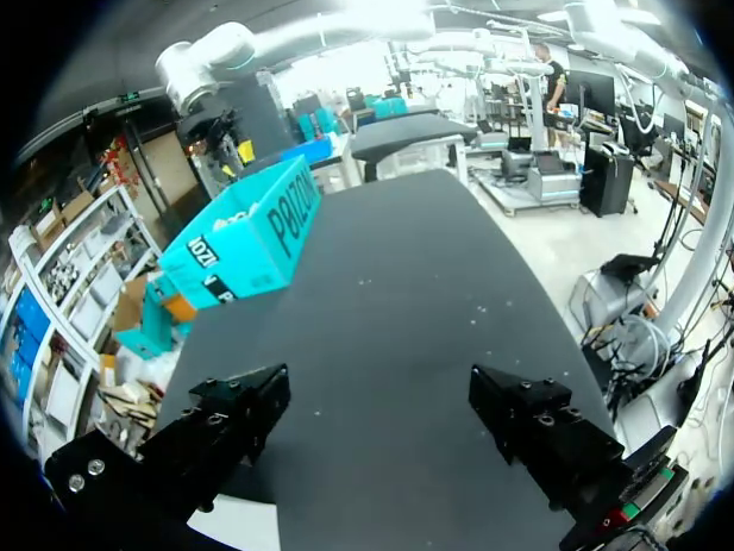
(1) From the camera, how far is pixel (x=474, y=454)? Measure in centimeters. Roughly is fine. Reply in plain English.
Solution: Along the camera's viewing axis, pixel (x=474, y=454) is 18 cm out.
(2) Need to know if pixel (x=532, y=237) is further from the camera than pixel (x=205, y=139). True or false?
Solution: true
(3) Tell me the distance from the viewpoint to pixel (x=576, y=382). Measure in centimeters. Roughly is fine. Reply in plain English.
Solution: In camera coordinates, pixel (x=576, y=382) has a depth of 19 cm.
(4) Looking at this photo, what's the depth of pixel (x=358, y=205)? Measure in centimeters. Roughly is fine. Reply in plain English.
Solution: The distance from the camera to pixel (x=358, y=205) is 64 cm.
(5) Please tell me the depth of pixel (x=289, y=76) as seen from the camera. Measure in centimeters. Roughly is fine. Reply in plain English.
Solution: In camera coordinates, pixel (x=289, y=76) has a depth of 348 cm.
(6) Pixel (x=273, y=315) is how far from the camera? Measure in centimeters. Roughly is fine. Reply in plain English.
Solution: The distance between the lens and pixel (x=273, y=315) is 41 cm.
